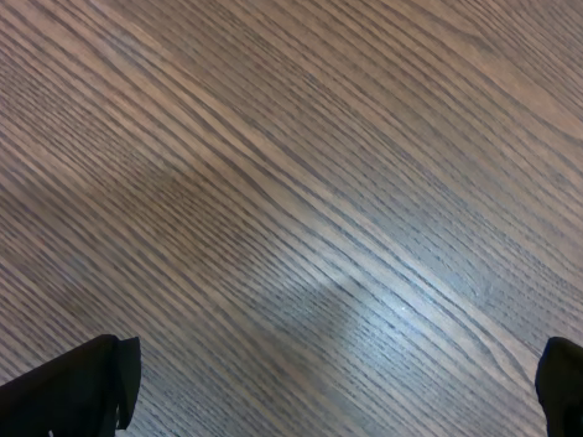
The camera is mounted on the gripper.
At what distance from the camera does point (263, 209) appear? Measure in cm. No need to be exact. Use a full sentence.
Along the camera's viewing axis, point (263, 209) is 19 centimeters out.
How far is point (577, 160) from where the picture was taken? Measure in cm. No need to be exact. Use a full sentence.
Looking through the camera, point (577, 160) is about 21 centimeters away.
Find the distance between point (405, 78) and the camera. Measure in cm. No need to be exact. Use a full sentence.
The z-distance from the camera to point (405, 78) is 21 centimeters.
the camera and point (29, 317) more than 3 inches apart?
Yes
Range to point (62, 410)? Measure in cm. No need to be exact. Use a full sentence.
The distance between the lens and point (62, 410) is 8 centimeters.
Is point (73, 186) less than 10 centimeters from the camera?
No
